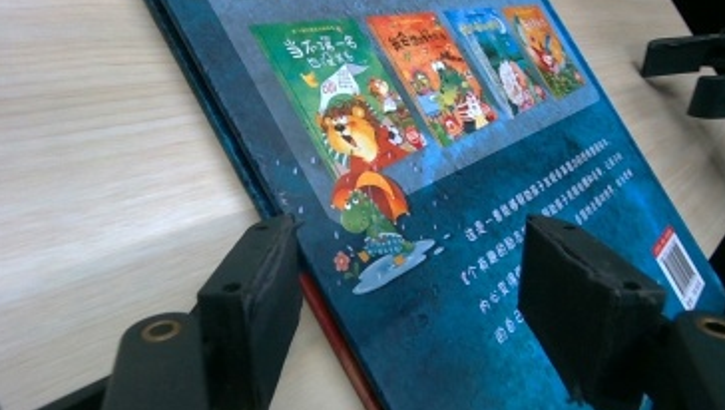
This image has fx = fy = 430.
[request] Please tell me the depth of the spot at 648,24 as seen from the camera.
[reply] Roughly 370 mm.
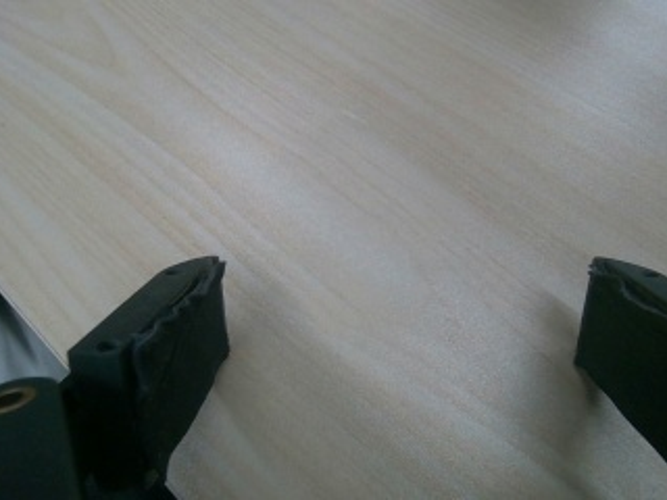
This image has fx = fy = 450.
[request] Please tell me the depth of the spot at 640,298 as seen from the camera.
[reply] Roughly 72 mm.
